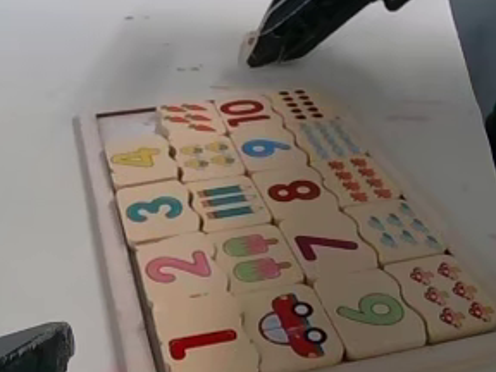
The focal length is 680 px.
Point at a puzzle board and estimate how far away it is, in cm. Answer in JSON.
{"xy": [285, 276], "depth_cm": 23.6}
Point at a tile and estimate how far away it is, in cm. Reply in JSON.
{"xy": [372, 319], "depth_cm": 22.0}
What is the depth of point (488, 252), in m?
0.258
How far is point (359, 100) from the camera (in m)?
0.356
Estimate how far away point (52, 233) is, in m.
0.259
